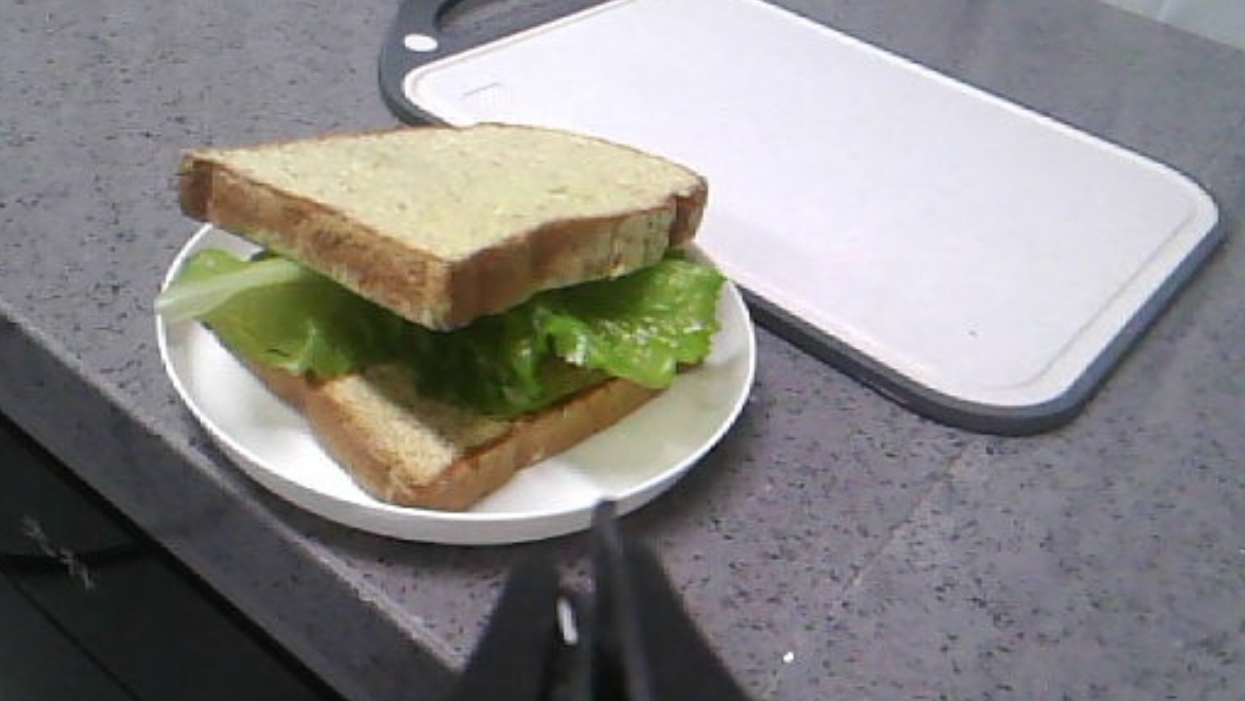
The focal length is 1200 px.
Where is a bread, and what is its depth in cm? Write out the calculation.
Position in the image: (552, 206)
Edge pixels: (239, 235), (700, 218)
Size in the image = √((700 - 239)² + (235 - 218)²) = 461 px
Real size ≈ 13.8 cm
Distance from the camera = focal length · real size / size in the image = 1200 · 13.8 / 461 = 35.9 cm
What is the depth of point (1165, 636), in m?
0.332
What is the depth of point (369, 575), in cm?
31.3
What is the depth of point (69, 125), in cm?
47.6
